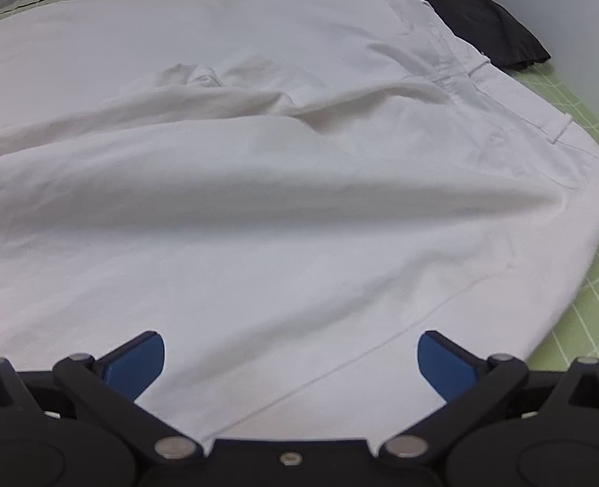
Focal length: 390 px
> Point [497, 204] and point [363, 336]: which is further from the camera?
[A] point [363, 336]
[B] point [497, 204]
B
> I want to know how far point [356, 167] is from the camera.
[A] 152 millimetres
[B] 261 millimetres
B
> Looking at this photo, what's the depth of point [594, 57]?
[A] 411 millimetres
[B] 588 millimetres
A
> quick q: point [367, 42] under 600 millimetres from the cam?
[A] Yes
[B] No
A
